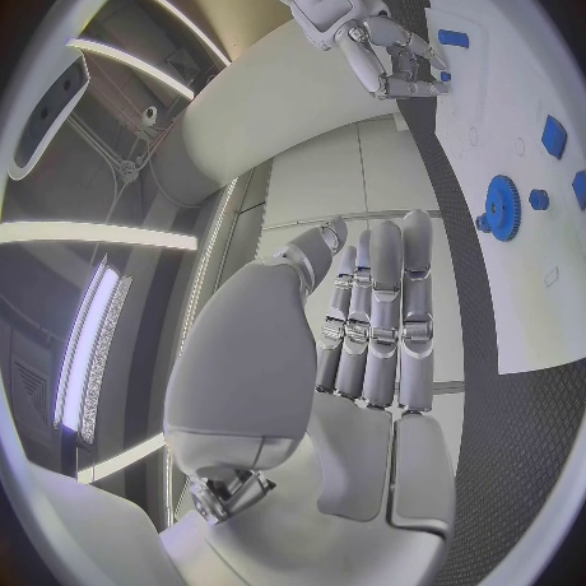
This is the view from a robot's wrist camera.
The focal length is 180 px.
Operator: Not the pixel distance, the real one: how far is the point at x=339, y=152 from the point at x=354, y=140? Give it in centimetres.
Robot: 15.3 centimetres.
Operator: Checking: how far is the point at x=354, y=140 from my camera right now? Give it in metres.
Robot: 1.055 metres.
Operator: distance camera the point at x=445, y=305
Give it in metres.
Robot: 0.634 metres.
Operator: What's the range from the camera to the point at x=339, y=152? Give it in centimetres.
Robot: 107.7 centimetres.
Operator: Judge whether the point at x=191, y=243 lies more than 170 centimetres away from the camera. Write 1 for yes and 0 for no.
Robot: 0
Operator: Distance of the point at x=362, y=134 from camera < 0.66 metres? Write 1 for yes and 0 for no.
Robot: 0
